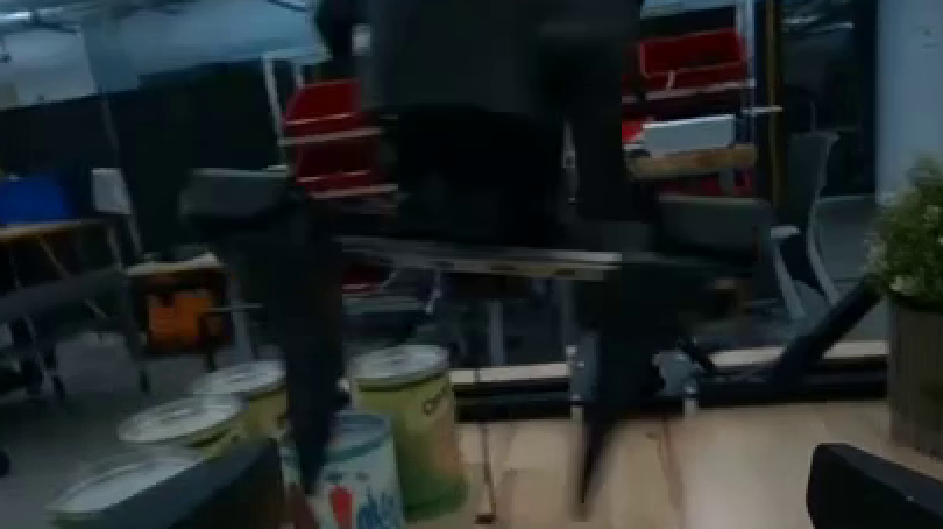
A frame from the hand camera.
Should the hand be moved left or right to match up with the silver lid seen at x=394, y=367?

left

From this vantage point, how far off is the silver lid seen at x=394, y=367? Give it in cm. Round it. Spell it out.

forty-seven centimetres

